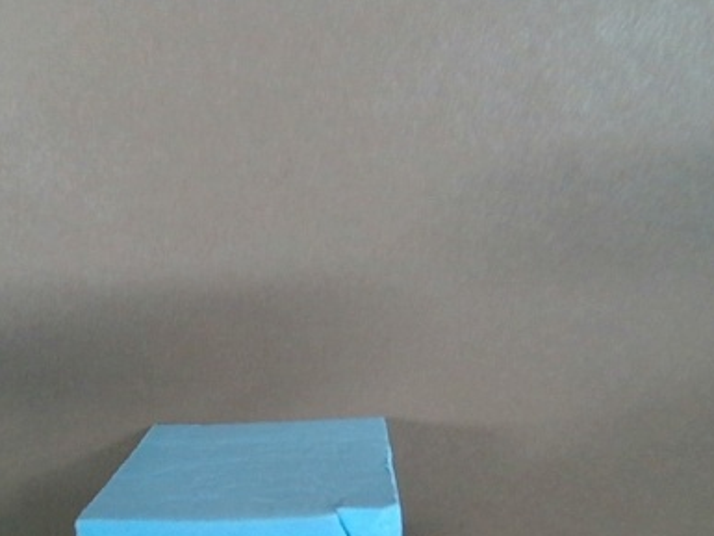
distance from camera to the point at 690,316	18.2 centimeters.
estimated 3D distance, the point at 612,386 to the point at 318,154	9.3 centimeters.
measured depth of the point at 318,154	17.7 centimeters.
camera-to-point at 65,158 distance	17.5 centimeters.
